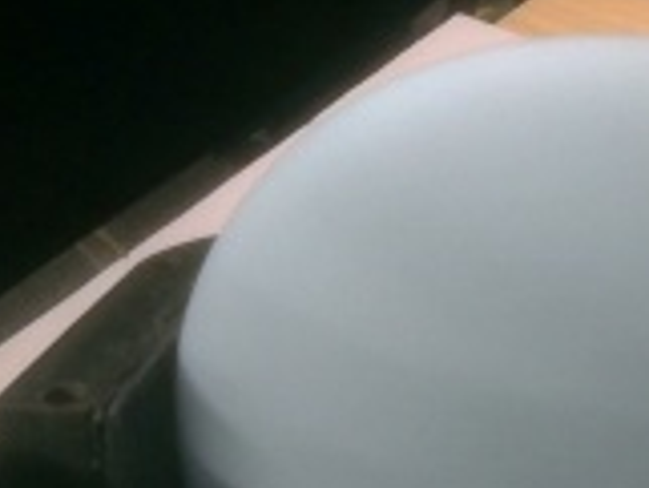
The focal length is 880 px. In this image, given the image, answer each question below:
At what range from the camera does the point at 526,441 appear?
0.208 feet

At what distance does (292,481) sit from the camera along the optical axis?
0.072m

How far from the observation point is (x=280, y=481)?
72 millimetres

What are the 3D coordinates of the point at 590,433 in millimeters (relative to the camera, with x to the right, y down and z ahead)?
(19, 14, 62)

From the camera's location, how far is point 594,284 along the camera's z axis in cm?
6.3

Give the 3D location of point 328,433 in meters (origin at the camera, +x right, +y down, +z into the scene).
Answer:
(0.001, 0.015, 0.070)

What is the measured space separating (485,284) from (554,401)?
1.0 cm

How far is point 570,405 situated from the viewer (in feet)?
0.205

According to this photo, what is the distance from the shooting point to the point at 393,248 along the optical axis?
70 millimetres

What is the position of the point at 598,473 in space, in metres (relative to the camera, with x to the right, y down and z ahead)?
(0.020, 0.017, 0.062)

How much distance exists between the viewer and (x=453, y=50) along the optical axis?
1.683 ft

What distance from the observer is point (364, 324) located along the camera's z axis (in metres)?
0.069

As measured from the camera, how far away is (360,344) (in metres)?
0.069
